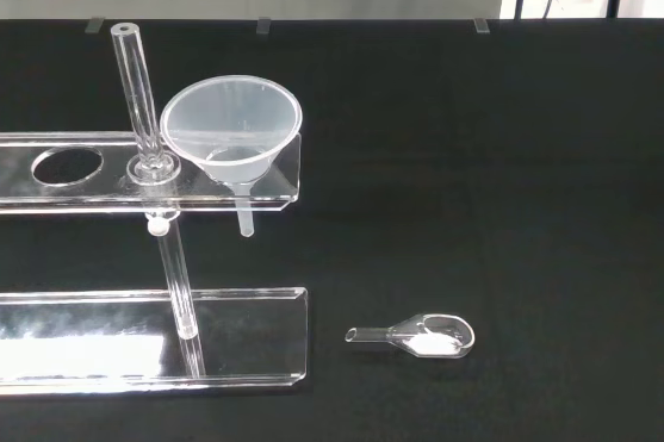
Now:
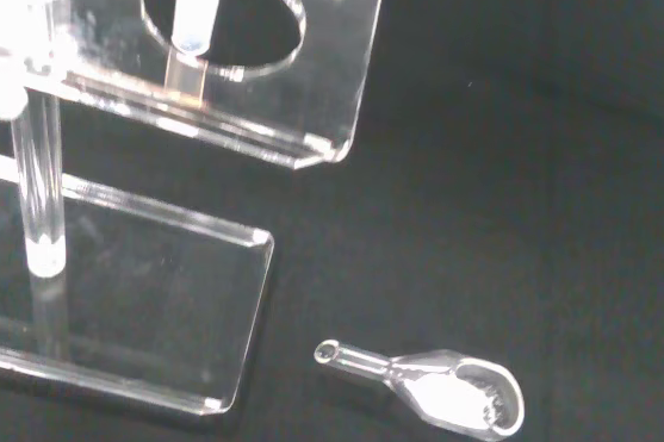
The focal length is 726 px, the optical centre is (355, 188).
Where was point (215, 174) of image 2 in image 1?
[265, 266]
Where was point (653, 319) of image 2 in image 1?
[555, 271]
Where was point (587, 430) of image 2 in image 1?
[522, 341]
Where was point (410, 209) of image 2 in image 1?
[385, 252]
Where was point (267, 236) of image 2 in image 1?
[303, 289]
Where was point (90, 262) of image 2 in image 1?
[210, 327]
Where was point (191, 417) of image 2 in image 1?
[286, 387]
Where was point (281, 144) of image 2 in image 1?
[271, 202]
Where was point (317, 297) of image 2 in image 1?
[340, 312]
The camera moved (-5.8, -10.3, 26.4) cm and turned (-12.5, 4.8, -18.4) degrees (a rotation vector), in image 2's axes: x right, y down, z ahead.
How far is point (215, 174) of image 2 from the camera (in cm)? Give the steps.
In image 1: (265, 266)
Lens distortion: small
Corrected for the turn = (265, 266) rotated by (12.5, -4.8, 18.4) degrees = (208, 67)
Disparity in y = 67 - 174 = -107 px
Pixels from centre = 67 - 188 = -121 px
Depth = (focal length * move down - pixels from centre * move ahead) / disparity = (726 * (-10.3) - (-121) * 26.4) / (-107) = (-7477.8 - (-3194.4)) / (-107) = -4283.4 / (-107) = 40.0 cm
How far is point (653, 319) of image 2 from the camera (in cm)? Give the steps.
In image 1: (555, 271)
Lens distortion: small
Corrected for the turn = (555, 271) rotated by (12.5, -4.8, 18.4) degrees = (480, 162)
Disparity in x = 480 - 653 = -173 px
Pixels from centre = 480 - 355 = 125 px
Depth = (focal length * move right - pixels from centre * move ahead) / disparity = (726 * (-5.8) - 125 * 26.4) / (-173) = (-4210.8 - 3300) / (-173) = -7510.8 / (-173) = 43.4 cm
